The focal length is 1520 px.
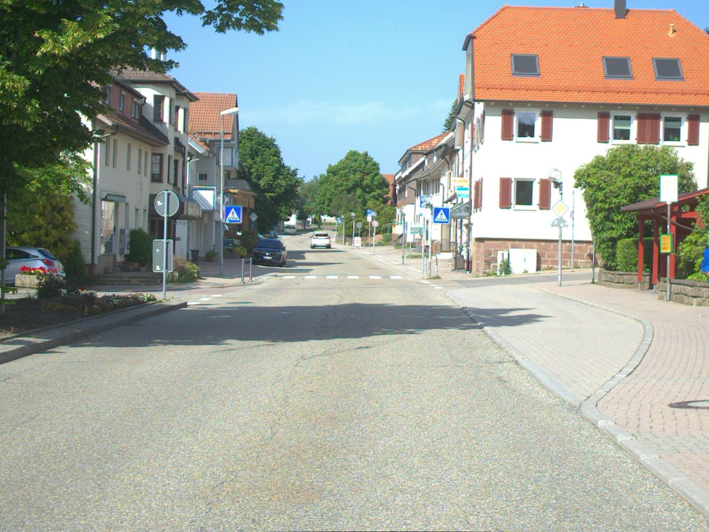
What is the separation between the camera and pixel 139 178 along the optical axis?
63.2 meters

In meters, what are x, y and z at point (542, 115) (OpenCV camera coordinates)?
(7.92, -6.29, 63.87)

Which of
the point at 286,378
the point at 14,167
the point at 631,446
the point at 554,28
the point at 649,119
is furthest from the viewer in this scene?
the point at 554,28

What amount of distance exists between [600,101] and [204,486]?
182 ft

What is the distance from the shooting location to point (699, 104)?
63211 mm

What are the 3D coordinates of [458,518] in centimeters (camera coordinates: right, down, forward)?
(60, 144, 873)

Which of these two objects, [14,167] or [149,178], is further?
[149,178]

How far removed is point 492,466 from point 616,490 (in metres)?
1.25

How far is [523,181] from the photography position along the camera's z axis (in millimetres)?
63743

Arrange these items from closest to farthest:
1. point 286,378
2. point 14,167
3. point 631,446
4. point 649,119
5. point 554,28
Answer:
point 631,446, point 286,378, point 14,167, point 649,119, point 554,28

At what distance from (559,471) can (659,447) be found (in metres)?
1.45

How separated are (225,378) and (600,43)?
51.5m

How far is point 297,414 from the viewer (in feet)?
46.4

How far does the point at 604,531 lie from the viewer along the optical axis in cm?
830

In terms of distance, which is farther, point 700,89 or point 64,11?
point 700,89

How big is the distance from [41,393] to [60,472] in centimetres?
579

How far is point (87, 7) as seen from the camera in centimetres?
2057

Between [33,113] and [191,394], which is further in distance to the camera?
[33,113]

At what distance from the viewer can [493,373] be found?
62.5 feet

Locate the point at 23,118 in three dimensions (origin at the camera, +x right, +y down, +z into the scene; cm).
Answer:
(-431, -191, 1985)

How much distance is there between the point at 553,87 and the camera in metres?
64.2

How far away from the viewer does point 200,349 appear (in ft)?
75.2

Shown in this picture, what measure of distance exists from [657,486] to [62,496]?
12.5 feet
